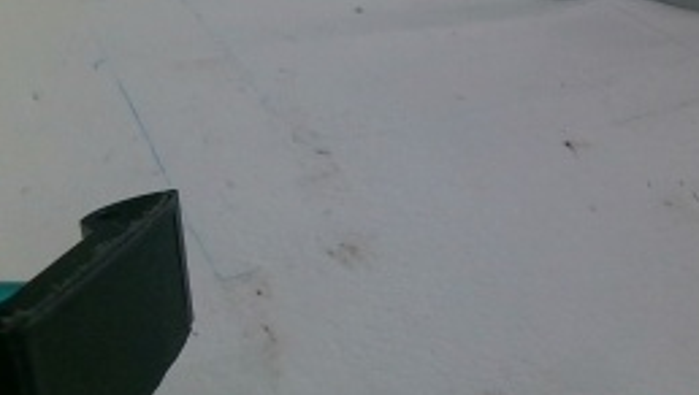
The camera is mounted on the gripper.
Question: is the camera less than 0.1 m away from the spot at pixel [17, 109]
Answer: no

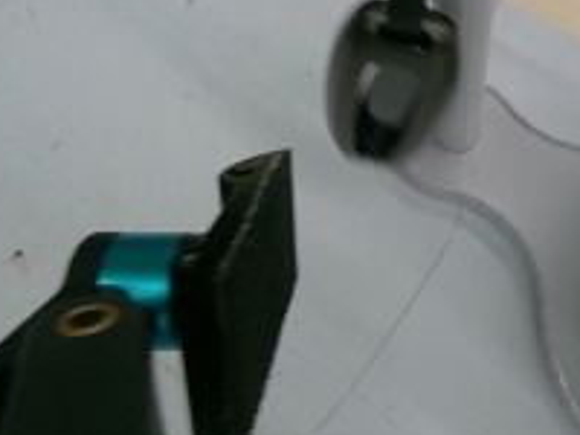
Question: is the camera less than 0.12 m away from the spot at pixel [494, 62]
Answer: no

